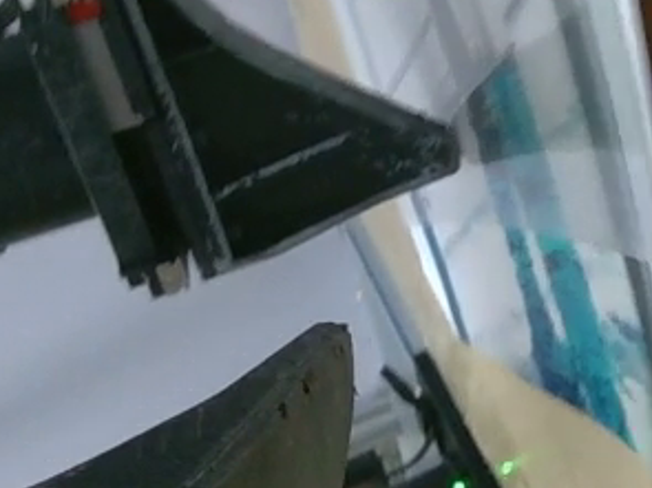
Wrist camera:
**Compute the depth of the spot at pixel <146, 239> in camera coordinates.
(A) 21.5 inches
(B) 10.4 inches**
B

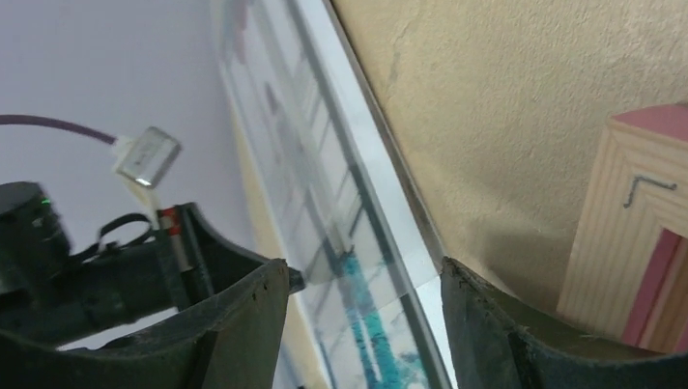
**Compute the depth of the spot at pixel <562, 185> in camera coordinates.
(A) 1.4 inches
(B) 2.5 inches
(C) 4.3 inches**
C

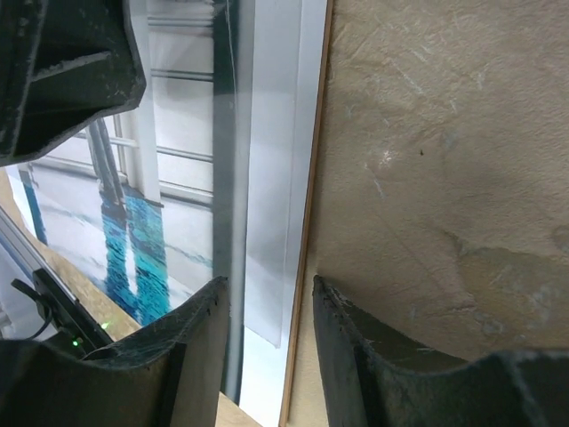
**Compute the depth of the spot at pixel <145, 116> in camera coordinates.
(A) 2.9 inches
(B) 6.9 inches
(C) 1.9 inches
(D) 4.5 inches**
B

